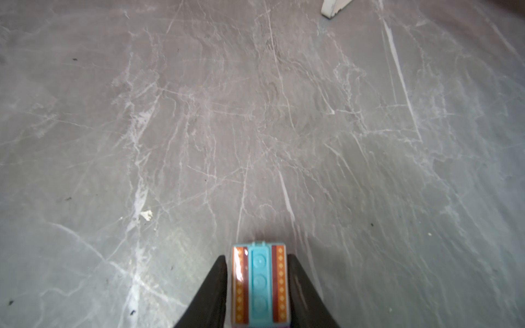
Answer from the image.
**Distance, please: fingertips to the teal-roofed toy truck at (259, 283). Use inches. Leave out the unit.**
0.6

